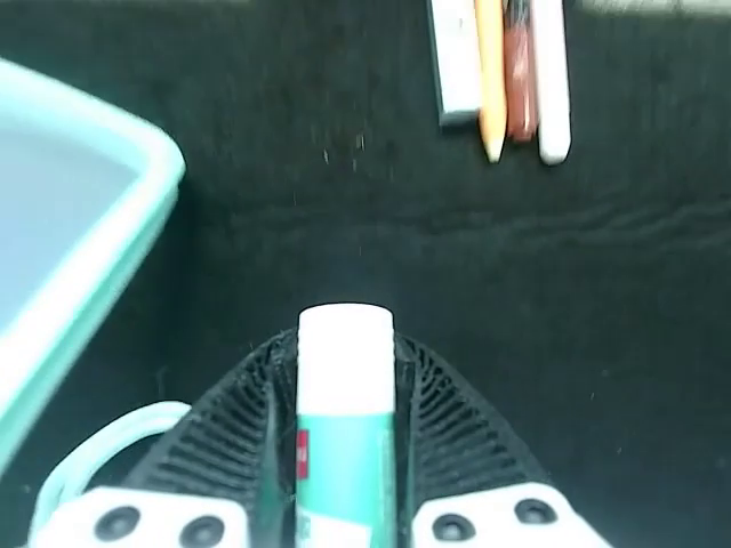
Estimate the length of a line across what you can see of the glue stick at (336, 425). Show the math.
Actual span: about 2.1 cm
Endpoints: (297, 425), (394, 425)
Span in the image = 394 - 297 = 97 px
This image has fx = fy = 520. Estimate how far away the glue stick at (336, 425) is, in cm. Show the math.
Depth = focal length * actual span / span in the image = 520 * 2.1 / 97 = 11.3 cm
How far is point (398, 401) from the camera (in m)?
0.116
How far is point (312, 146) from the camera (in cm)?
23.9
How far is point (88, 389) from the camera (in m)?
0.232
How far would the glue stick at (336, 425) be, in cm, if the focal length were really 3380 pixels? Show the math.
Depth = focal length * actual span / span in the image = 3380 * 2.1 / 97 = 73.2 cm
